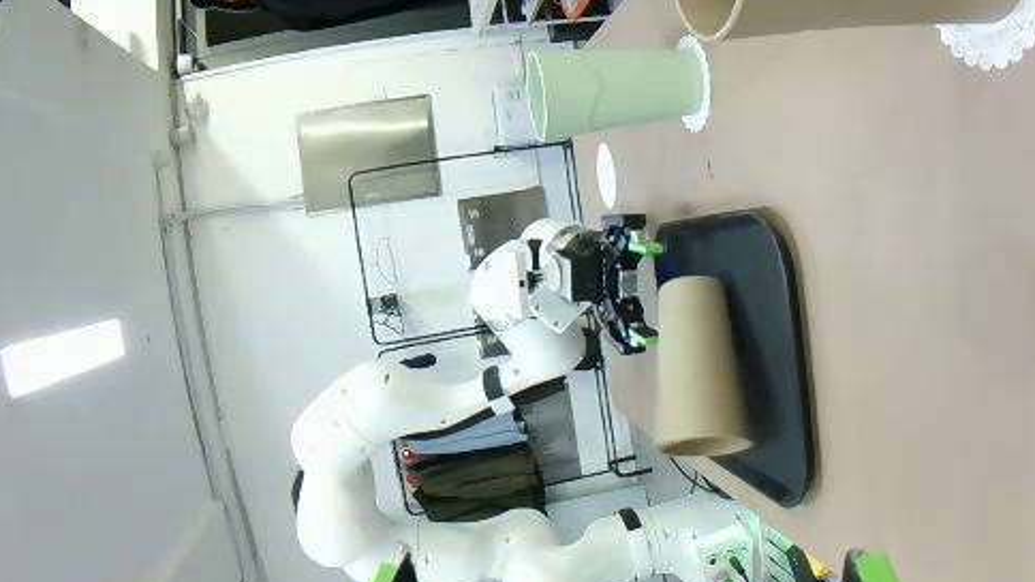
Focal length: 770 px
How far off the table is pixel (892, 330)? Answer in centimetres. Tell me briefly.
Its height is 0.0 centimeters.
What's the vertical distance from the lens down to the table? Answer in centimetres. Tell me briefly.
The camera is at 29.3 centimeters.
